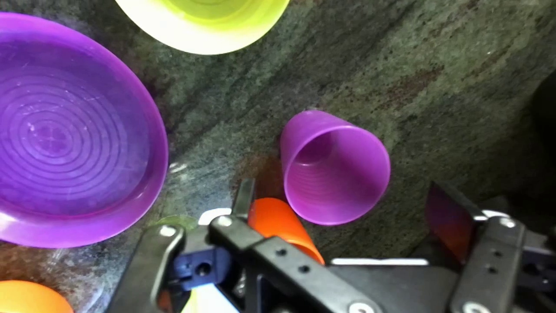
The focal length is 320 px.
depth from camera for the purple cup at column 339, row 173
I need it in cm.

27.7

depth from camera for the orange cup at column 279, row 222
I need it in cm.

26.3

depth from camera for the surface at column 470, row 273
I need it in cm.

8.1

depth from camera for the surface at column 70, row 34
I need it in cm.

21.9

